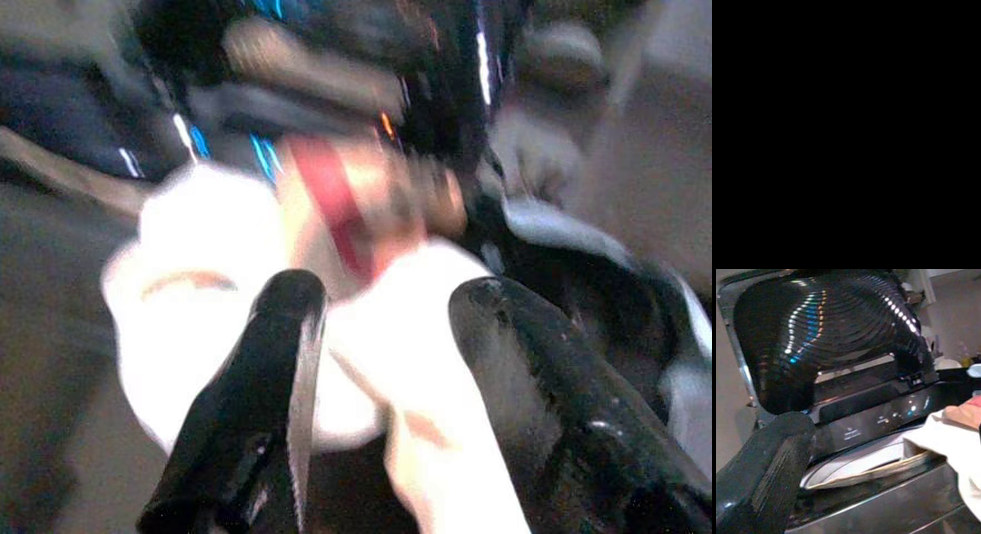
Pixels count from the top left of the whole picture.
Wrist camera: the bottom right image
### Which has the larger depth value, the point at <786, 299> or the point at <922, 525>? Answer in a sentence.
The point at <786, 299> lies farther out.

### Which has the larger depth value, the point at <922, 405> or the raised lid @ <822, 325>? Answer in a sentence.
The point at <922, 405> lies farther out.

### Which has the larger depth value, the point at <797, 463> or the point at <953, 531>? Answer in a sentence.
The point at <953, 531> lies farther out.

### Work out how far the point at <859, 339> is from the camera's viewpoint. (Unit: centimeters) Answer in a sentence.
That's 66.8 centimetres.

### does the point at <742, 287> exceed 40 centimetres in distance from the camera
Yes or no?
yes

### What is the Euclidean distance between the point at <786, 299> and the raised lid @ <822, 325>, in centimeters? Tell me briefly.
About 11.3 centimetres, straight-line.

